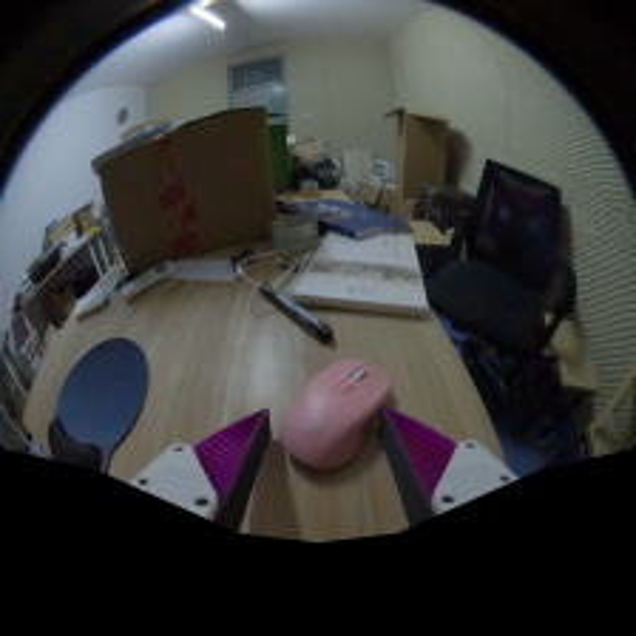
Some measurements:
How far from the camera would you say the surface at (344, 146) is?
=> Around 298cm
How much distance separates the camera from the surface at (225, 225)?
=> Around 49cm
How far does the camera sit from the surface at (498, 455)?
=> Around 15cm
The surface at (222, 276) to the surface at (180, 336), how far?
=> Around 15cm
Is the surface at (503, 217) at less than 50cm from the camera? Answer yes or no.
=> No
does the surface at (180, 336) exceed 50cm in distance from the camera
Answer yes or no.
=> No
